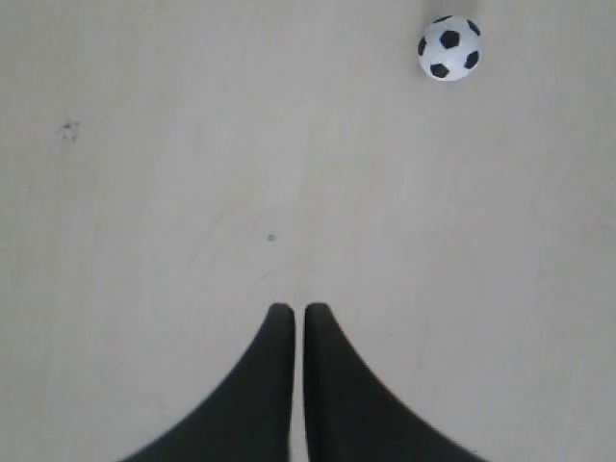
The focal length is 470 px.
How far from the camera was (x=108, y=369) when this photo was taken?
27.9 cm

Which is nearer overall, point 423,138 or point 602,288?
point 423,138

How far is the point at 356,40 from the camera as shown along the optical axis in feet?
0.93

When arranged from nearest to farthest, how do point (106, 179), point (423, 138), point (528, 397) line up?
point (106, 179) < point (423, 138) < point (528, 397)

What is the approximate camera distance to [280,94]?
280 millimetres

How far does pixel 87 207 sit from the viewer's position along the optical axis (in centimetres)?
26.8

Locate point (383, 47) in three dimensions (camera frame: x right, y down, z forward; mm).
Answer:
(47, -99, 288)

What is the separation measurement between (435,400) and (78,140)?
0.900ft

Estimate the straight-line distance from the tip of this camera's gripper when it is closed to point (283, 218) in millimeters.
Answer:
170

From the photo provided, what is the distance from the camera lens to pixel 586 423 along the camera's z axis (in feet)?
1.12

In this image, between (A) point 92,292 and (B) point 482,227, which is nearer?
(A) point 92,292

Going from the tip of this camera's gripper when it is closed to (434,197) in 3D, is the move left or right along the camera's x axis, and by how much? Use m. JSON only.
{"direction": "right", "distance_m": 0.083}

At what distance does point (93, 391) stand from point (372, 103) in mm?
237

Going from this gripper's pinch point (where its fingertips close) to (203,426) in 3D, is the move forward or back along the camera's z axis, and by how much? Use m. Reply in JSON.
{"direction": "back", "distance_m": 0.054}

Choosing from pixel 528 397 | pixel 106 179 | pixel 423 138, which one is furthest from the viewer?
pixel 528 397

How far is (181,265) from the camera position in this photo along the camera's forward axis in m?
0.28

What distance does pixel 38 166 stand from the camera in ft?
0.86

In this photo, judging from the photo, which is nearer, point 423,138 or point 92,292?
point 92,292

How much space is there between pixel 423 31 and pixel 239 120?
0.411ft

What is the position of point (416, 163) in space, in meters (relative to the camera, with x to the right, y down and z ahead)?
(0.069, -0.030, 0.299)

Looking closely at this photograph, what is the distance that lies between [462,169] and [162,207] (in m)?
0.19

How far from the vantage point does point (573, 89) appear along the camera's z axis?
1.027 ft

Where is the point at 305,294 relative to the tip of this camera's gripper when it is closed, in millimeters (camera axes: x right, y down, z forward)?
(0, 20, 175)

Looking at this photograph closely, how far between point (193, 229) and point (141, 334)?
0.07 meters

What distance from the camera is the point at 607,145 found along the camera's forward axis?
322mm

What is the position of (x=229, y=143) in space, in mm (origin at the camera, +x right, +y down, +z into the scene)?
(-45, -39, 278)

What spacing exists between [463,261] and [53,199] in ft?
0.82
